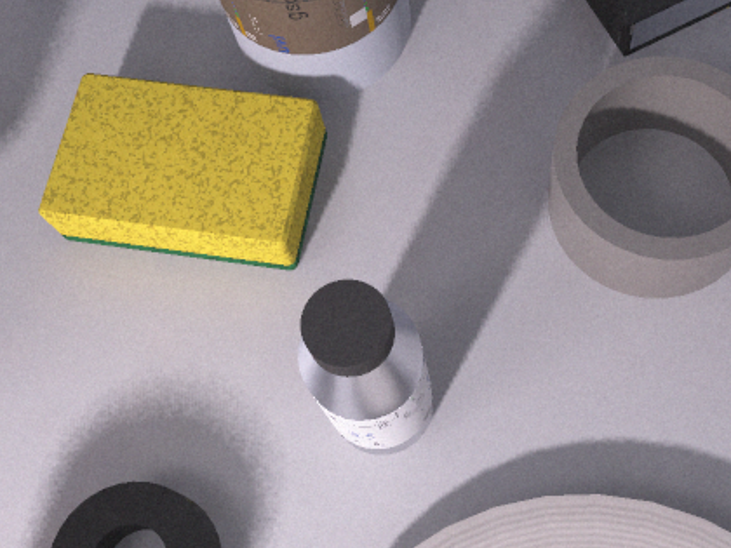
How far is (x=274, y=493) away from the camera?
432 mm

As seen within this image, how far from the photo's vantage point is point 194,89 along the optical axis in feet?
1.541

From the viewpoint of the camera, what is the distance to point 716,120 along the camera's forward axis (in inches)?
17.25

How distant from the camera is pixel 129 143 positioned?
1.521ft

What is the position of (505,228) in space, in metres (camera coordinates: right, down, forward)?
(0.065, -0.021, 0.461)

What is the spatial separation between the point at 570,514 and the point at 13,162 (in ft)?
1.026

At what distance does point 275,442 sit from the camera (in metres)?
0.439

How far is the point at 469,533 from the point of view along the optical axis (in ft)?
1.312

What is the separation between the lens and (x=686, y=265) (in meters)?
0.402

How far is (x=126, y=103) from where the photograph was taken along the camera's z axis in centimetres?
47.1

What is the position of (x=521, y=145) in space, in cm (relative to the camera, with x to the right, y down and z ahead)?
(7.4, -6.1, 47.5)
